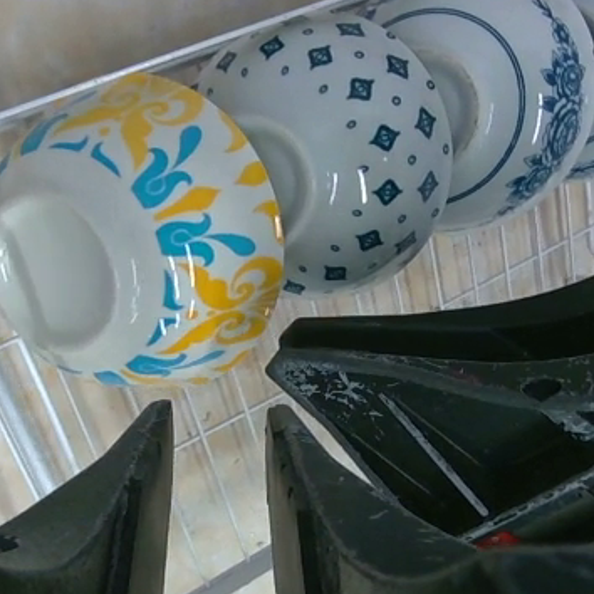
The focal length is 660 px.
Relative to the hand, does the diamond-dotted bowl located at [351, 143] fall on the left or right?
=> right
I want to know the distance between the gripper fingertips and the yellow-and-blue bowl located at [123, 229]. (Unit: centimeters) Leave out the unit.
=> 7.7
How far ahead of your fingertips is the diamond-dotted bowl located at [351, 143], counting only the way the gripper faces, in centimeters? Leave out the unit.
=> 11.1
